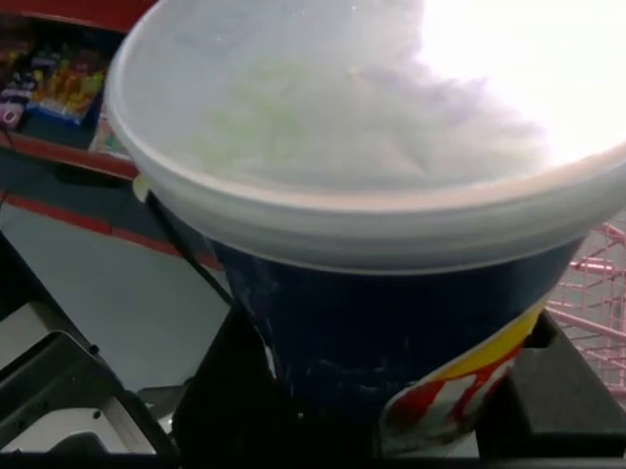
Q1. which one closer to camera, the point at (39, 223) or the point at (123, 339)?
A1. The point at (123, 339).

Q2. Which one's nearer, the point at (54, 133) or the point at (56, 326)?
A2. The point at (56, 326).

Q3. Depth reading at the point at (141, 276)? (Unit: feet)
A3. About 4.3 ft.

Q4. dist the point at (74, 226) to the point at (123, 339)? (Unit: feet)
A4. About 1.4 ft.

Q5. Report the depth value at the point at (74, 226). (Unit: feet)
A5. About 4.7 ft.

